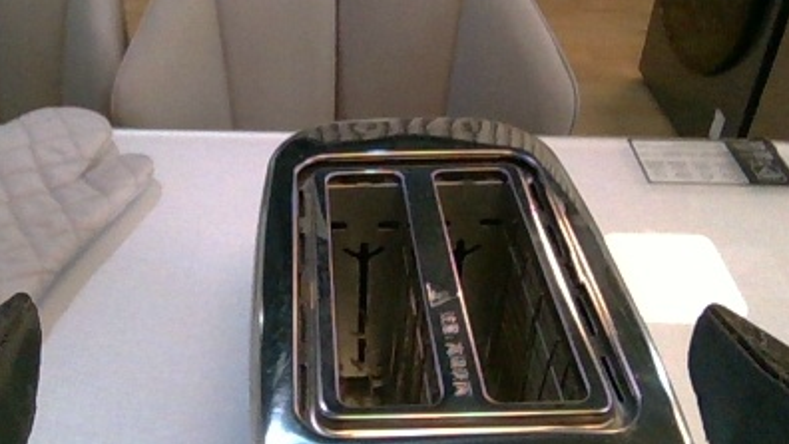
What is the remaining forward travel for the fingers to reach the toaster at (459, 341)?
151 mm
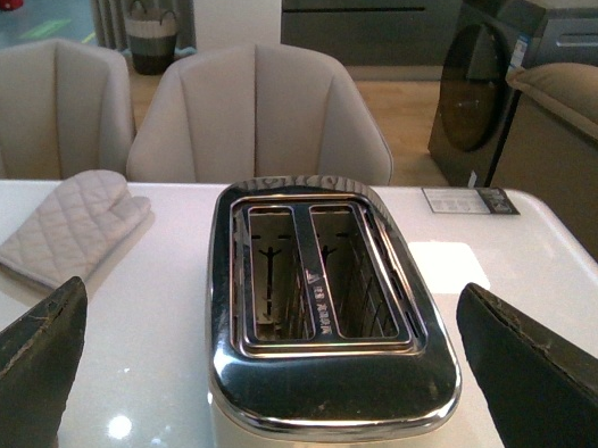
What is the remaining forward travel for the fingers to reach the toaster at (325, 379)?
94 mm
